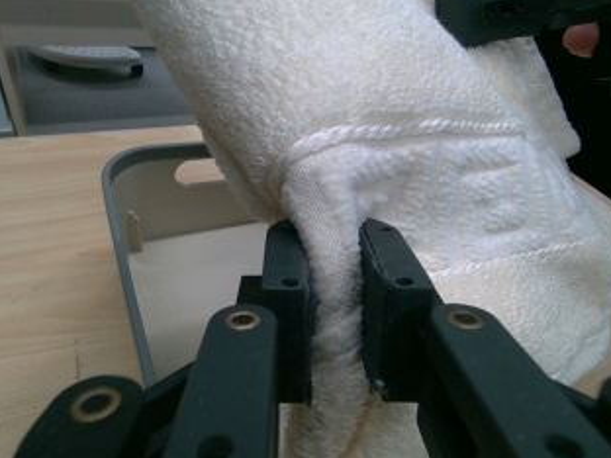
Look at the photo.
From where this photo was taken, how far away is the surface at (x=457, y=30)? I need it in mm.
173
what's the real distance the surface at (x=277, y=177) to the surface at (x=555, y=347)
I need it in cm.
8.8
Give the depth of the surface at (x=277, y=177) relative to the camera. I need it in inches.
3.7
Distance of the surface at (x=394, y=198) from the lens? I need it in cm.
10.9
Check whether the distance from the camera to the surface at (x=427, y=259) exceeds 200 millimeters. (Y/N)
N
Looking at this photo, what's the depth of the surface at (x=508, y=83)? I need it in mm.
175
